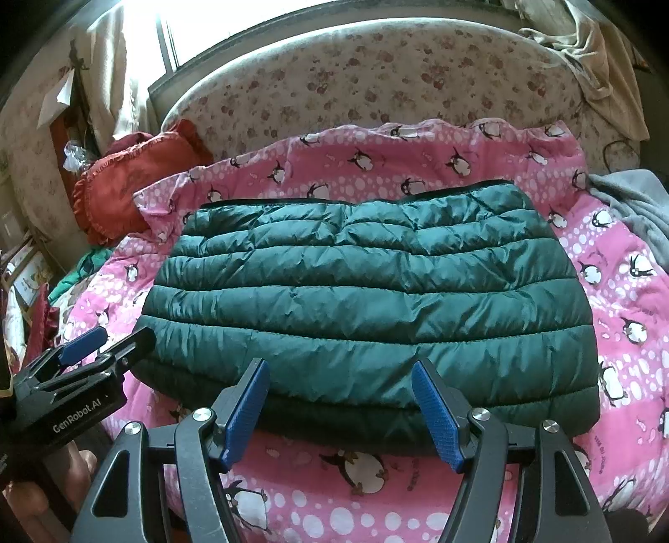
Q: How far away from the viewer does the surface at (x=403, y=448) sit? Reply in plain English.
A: The distance from the camera to the surface at (x=403, y=448) comes out to 137 mm.
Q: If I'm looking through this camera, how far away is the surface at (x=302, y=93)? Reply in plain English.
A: The z-distance from the camera to the surface at (x=302, y=93) is 454 mm.
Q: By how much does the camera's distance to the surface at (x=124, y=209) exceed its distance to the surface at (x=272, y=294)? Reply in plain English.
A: The difference in camera distance, the surface at (x=124, y=209) minus the surface at (x=272, y=294), is 287 mm.
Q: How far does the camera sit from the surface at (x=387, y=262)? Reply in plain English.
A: From the lens, the surface at (x=387, y=262) is about 192 mm away.
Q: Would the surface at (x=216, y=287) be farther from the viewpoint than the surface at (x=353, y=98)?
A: No
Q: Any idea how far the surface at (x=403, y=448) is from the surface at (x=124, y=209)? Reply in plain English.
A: The surface at (x=403, y=448) and the surface at (x=124, y=209) sit about 758 mm from each other.
